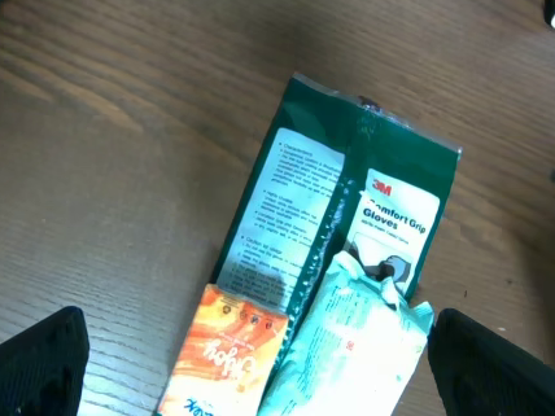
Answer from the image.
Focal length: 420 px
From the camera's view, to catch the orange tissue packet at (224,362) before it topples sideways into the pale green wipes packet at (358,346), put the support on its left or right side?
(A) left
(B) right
B
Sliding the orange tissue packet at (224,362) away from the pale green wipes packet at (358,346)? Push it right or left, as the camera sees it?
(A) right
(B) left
B
